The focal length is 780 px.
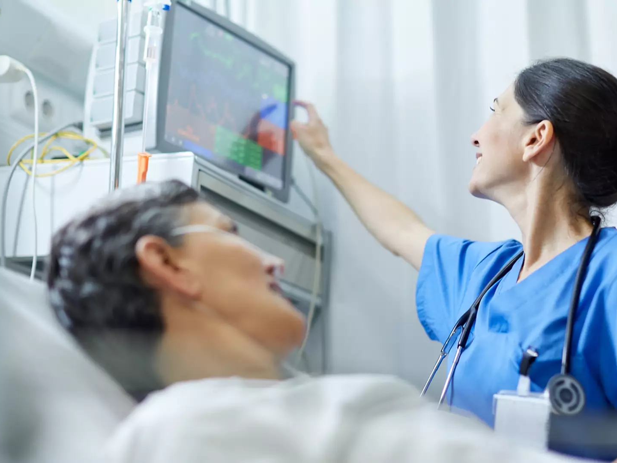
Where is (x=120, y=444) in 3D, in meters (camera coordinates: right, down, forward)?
(-0.13, 0.15, 0.52)

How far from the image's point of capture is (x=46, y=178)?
1.04m

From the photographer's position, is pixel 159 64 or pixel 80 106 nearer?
pixel 159 64

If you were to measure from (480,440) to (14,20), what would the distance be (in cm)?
106

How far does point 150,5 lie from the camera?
1.30m

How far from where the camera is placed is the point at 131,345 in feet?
1.98

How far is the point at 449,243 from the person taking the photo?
137cm

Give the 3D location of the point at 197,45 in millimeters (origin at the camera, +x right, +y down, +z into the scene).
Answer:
(-210, -351, 1459)

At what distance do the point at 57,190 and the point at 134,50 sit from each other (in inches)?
24.4

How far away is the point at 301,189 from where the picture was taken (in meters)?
1.70

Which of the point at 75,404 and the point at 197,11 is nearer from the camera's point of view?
the point at 75,404

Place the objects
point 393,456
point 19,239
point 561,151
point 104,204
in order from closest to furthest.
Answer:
1. point 393,456
2. point 104,204
3. point 19,239
4. point 561,151

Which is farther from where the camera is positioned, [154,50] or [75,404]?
[154,50]

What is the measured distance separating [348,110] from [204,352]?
1.19 m

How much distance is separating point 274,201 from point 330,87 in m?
0.53

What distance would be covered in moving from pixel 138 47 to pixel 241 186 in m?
0.39

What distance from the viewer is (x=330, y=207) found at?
163cm

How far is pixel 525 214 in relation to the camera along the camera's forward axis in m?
1.23

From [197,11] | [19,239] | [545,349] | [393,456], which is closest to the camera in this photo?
[393,456]

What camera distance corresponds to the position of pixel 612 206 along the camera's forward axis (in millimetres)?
1314

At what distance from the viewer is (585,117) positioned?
46.9 inches

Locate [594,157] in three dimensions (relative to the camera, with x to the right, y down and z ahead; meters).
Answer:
(0.44, -0.11, 1.21)

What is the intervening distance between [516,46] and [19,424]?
140 cm
